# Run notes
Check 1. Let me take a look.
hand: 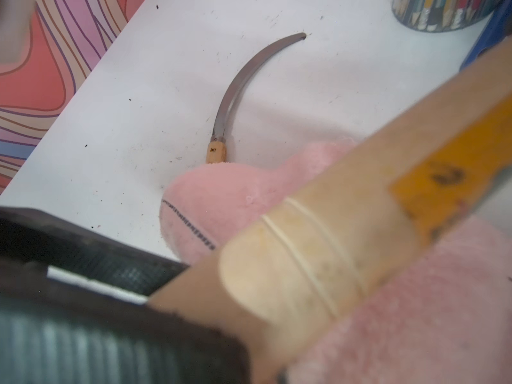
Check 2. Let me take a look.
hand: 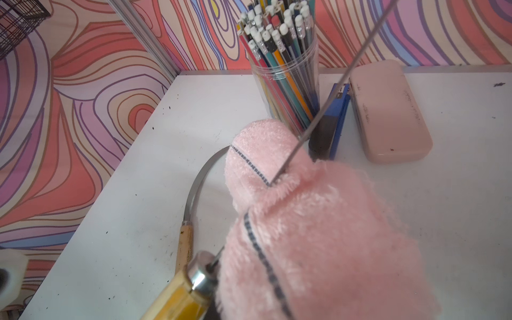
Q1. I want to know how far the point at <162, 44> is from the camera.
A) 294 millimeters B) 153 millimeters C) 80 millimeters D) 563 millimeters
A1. D) 563 millimeters

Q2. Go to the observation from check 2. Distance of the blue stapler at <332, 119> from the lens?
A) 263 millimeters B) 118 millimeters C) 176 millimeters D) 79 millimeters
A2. A) 263 millimeters

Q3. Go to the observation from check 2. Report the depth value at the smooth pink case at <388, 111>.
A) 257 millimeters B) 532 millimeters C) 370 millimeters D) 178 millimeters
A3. A) 257 millimeters

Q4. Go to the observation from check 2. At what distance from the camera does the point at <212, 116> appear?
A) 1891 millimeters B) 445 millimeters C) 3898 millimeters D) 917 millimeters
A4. B) 445 millimeters

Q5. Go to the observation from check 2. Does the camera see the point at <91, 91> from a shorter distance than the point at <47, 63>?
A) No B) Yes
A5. A) No

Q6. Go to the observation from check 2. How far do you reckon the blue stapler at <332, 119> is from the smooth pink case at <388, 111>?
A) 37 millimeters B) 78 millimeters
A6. B) 78 millimeters

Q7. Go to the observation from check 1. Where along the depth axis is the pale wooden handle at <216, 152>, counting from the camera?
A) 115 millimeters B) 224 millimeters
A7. B) 224 millimeters

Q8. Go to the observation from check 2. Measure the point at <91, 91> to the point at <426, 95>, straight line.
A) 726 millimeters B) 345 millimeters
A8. A) 726 millimeters

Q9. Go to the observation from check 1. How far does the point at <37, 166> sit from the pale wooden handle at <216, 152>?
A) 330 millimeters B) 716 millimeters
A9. A) 330 millimeters

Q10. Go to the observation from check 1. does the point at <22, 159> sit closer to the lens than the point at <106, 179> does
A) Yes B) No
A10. B) No

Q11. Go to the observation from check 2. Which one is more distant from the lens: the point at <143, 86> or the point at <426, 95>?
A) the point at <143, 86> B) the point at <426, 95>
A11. A) the point at <143, 86>

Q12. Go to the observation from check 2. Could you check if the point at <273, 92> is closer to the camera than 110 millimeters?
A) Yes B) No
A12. B) No

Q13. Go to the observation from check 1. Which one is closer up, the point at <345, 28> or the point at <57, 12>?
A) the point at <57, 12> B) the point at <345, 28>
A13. B) the point at <345, 28>

